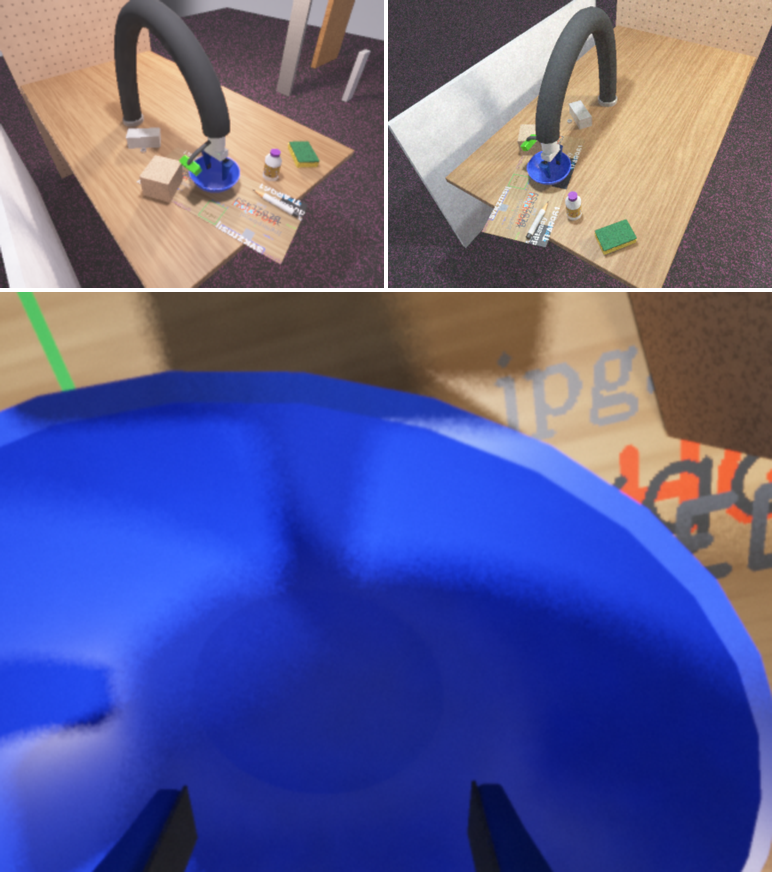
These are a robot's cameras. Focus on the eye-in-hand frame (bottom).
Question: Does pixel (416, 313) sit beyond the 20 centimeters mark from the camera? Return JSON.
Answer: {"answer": false}

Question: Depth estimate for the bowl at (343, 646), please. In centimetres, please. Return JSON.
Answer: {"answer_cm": 11.7}

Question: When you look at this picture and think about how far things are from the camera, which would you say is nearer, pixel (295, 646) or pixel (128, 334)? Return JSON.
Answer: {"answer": "pixel (128, 334)"}

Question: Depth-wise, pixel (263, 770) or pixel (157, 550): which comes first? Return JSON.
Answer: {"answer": "pixel (157, 550)"}

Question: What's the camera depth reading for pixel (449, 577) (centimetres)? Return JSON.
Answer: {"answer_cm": 10.3}

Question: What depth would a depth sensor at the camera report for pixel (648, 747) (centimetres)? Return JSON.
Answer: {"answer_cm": 9.3}

